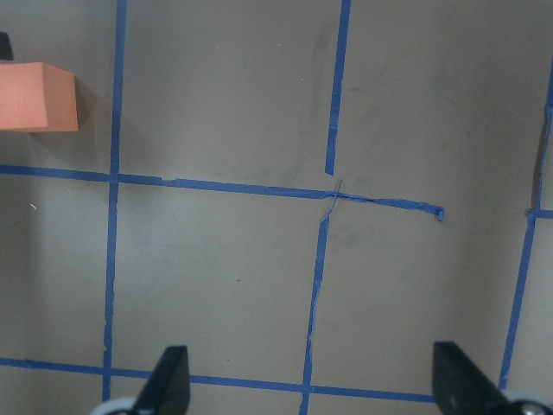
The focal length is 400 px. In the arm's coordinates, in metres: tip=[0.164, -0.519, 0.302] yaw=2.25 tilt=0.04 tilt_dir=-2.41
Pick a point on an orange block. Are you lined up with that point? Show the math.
Orange block: pixel (37, 91)
Where the gripper would land: (291, 242)
Offset right in the picture: about -0.243 m
Offset up in the picture: about 0.162 m
Picture right, in the arm's axes = (cos(yaw), sin(yaw)) = (cos(2.25), sin(2.25)) = (-0.628, 0.778)
Picture up, in the arm's axes = (-sin(yaw), cos(yaw)) = (-0.778, -0.628)
Move = offset right * picture right + offset up * picture up = -0.243 * (-0.628, 0.778) + 0.162 * (-0.778, -0.628) = (0.027, -0.291) m
Target = tip + move = (0.164, -0.519) + (0.027, -0.291) = (0.191, -0.810) m
Length of the move = sqrt(0.027^2 + (-0.291)^2) = 0.292 m
Lined up (within 0.02 m)? 0.292 >= 0.02, so no
